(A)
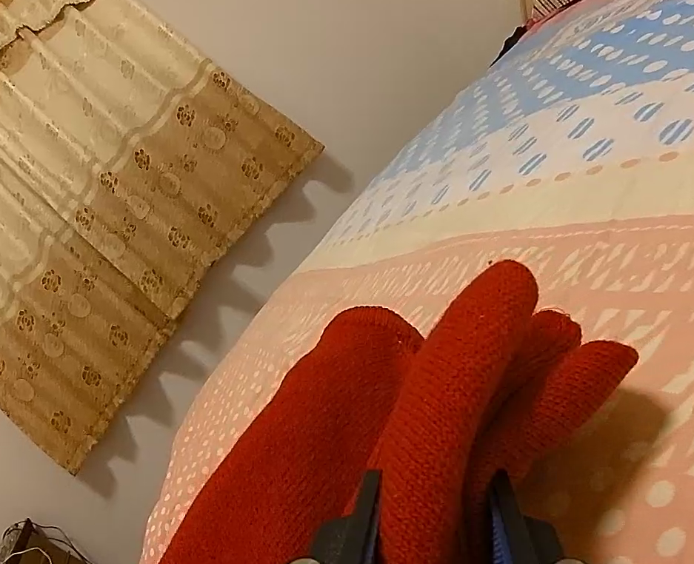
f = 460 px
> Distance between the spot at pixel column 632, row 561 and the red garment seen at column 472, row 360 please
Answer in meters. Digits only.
0.089
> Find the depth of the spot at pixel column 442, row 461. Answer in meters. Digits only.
0.091
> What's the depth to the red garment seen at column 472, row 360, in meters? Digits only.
0.106
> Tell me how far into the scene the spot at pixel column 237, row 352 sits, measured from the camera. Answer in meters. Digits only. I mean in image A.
0.780
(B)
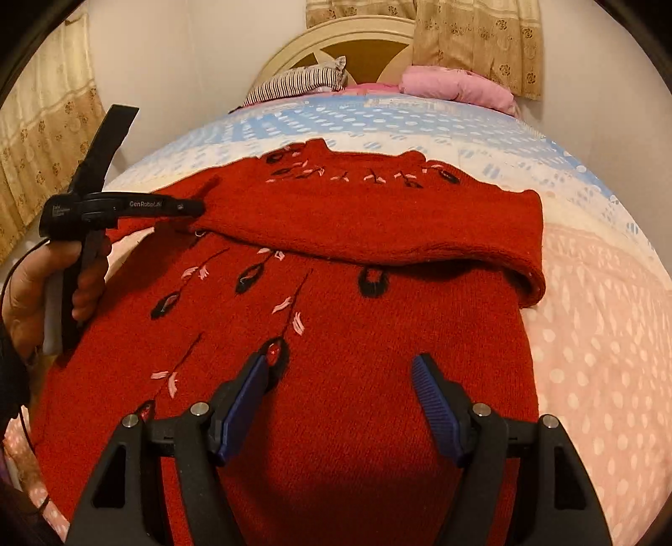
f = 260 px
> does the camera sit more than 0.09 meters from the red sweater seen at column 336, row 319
Yes
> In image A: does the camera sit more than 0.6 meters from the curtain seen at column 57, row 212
Yes
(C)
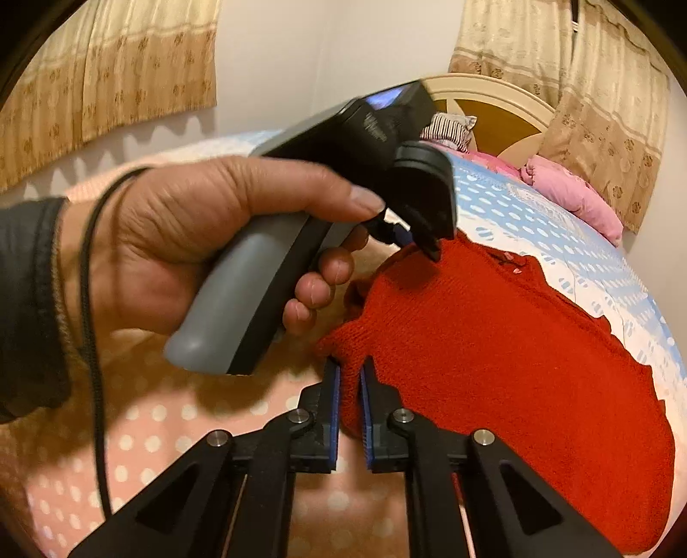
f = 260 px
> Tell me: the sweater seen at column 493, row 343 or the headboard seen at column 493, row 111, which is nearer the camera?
sweater
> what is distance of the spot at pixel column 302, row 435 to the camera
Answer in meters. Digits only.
0.072
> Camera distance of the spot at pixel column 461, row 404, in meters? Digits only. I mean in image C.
0.134
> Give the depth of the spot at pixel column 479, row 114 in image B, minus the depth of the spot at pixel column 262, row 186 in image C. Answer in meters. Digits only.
0.545
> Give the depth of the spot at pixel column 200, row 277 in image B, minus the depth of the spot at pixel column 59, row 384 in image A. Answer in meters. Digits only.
-1.204
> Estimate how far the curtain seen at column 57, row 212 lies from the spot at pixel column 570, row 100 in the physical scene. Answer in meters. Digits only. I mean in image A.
1.572
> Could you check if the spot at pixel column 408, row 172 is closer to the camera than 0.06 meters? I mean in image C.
No
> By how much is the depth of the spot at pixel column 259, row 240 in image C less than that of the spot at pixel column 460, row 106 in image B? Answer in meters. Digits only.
0.638
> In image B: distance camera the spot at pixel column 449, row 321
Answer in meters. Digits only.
0.128
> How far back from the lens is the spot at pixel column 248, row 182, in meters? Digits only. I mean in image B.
0.290
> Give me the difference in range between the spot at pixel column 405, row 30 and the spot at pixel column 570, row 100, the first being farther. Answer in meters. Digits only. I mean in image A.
1.512
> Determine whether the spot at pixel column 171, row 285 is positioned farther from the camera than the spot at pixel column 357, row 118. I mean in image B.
No
